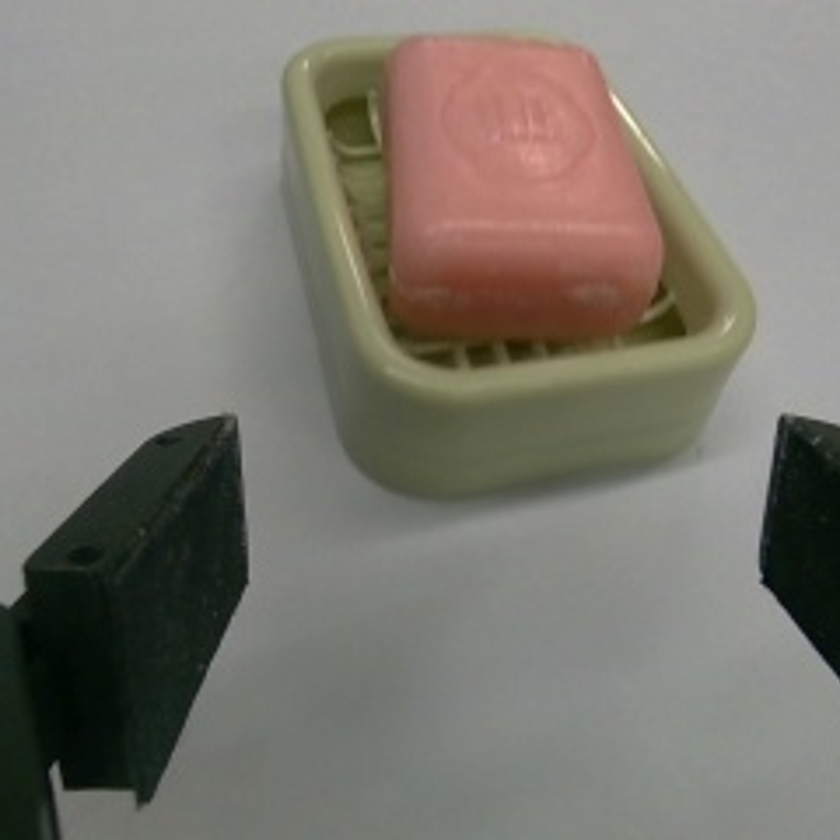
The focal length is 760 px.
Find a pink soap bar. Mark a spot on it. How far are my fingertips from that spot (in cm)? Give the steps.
Where the fingertips would meet: at (488, 470), depth ≈ 11.4 cm
Pink soap bar: at (530, 246), depth ≈ 14.4 cm
Forward = object depth - fingertip depth = 14.4 - 11.4 = 3.0 cm
Right of the fingertips ≈ 1.1 cm
Down from the fingertips ≈ -4.0 cm
Straight-line distance = sqrt(forward^2 + right^2 + down^2) = sqrt(3.0^2 + 1.1^2 + (-4.0)^2) = 5.1 cm
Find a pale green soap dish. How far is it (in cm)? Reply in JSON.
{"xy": [467, 418], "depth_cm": 14.3}
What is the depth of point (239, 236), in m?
0.201
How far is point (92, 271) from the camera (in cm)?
18.9
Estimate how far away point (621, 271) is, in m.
0.146
